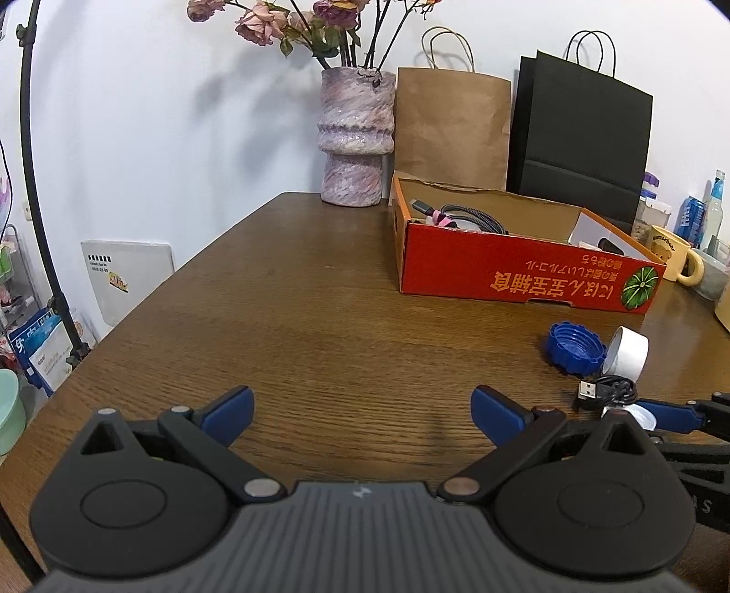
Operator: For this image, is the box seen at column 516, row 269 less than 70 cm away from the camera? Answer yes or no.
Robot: yes
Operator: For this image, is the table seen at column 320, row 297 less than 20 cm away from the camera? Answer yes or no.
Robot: no
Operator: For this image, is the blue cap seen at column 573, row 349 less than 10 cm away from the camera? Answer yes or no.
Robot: no
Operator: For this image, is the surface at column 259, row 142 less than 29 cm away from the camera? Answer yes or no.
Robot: no
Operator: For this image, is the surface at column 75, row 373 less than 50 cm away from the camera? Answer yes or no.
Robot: yes
